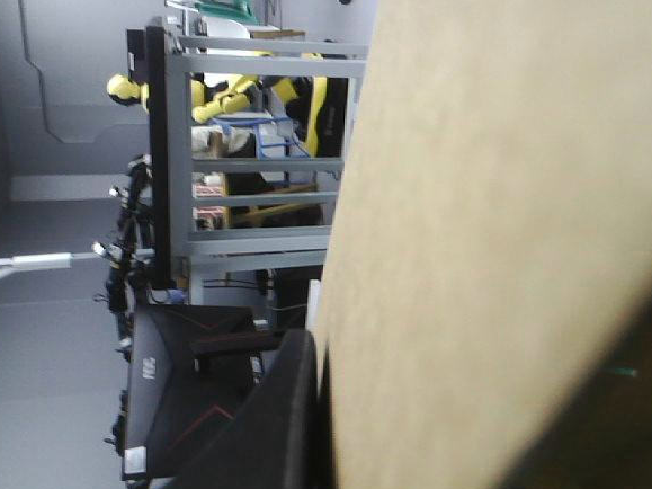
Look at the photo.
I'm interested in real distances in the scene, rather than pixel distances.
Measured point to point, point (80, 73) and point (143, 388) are 17.8 feet apart.
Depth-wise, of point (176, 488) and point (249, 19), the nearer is point (176, 488).
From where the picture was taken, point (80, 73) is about 20.1 feet away.
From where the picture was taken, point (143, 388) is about 5.7 feet away.
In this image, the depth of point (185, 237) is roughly 7.1 feet.
